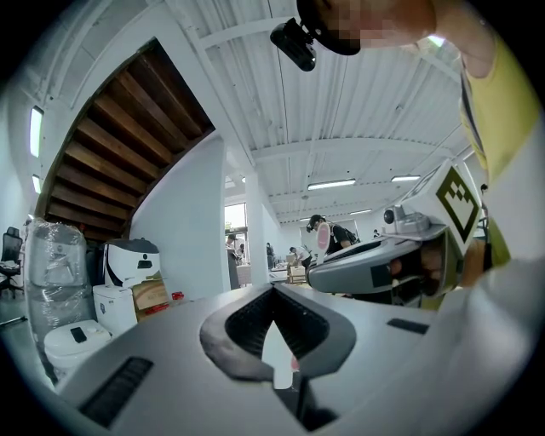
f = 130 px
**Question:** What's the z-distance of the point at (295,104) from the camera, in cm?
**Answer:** About 135 centimetres

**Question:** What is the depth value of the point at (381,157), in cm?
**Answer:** About 236 centimetres

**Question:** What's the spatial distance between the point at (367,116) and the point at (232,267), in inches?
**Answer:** About 126 inches

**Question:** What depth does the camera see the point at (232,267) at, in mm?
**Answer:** About 1833 millimetres

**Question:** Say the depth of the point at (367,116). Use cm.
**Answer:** About 143 centimetres

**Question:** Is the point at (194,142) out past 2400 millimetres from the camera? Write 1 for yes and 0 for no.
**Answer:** 0

